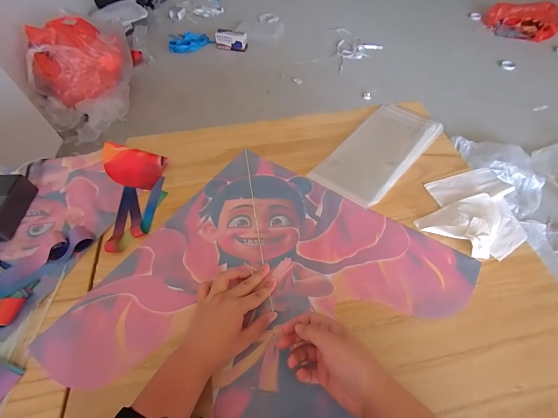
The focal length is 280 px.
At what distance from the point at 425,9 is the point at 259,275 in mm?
2589

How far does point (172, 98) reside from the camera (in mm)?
1623

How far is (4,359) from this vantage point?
1.350ft

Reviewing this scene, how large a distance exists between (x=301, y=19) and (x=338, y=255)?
2264 millimetres

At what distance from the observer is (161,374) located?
13.85 inches

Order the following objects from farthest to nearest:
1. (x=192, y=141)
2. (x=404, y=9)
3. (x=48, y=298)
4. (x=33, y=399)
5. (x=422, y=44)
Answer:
(x=404, y=9) → (x=422, y=44) → (x=192, y=141) → (x=48, y=298) → (x=33, y=399)

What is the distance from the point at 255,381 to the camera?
39.5cm

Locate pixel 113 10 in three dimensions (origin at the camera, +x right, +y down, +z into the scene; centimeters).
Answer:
(-119.5, -143.1, 202.0)

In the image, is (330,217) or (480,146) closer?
(330,217)

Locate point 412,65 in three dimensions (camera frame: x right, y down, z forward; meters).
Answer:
(0.818, -0.881, 1.720)

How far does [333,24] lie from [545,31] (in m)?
1.32

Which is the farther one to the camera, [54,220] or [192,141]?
[192,141]

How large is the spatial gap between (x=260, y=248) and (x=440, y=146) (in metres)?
0.49

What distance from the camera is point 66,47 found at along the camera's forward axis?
1413 mm

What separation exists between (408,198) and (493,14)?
2192mm

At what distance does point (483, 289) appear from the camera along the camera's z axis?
458mm

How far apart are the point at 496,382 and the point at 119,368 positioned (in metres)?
0.53

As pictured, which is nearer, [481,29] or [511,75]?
[511,75]

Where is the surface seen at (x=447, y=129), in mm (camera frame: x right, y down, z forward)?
(860, -405, 1432)

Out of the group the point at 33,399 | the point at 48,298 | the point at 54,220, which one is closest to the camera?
the point at 33,399

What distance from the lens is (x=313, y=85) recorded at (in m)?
1.66

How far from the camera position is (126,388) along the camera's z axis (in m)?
0.40

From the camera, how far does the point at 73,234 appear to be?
0.53 metres
